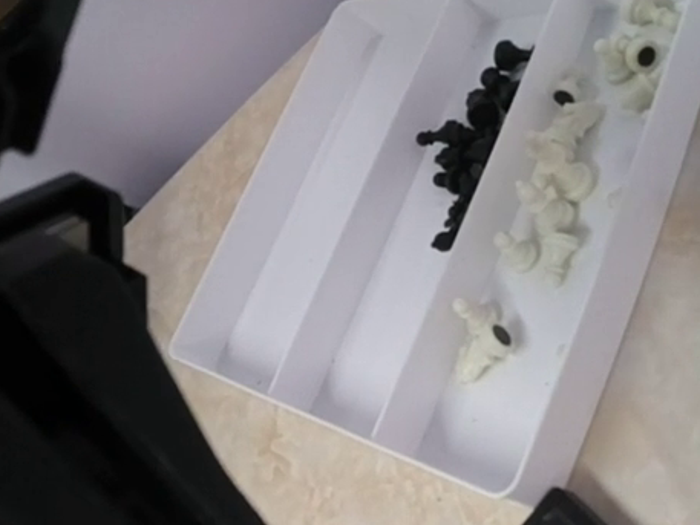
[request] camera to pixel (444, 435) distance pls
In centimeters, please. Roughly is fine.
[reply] 35 centimeters
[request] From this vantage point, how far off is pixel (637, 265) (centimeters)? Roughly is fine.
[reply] 31 centimeters
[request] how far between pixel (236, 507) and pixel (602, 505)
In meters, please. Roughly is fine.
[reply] 0.21 meters
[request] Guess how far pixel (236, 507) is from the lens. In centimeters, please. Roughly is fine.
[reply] 12 centimeters
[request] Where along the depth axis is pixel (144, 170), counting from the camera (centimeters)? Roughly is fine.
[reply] 69 centimeters
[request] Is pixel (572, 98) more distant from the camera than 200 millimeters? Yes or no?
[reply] yes
